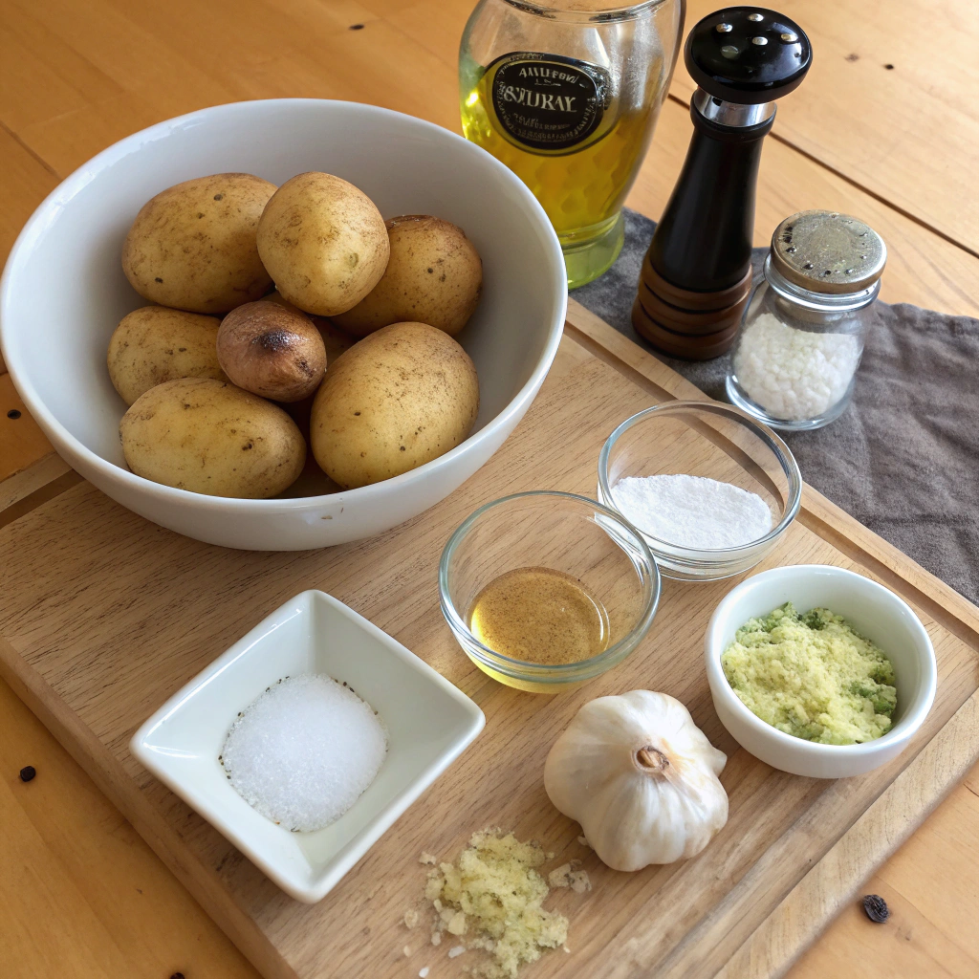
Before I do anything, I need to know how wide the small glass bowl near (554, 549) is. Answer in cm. 7.3
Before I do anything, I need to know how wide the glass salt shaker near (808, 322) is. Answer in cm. 4.8
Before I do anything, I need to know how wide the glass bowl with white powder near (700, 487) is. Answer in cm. 7.6
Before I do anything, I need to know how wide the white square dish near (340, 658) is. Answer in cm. 8.7
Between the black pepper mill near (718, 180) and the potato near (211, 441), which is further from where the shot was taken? black pepper mill
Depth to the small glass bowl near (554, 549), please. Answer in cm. 55.2
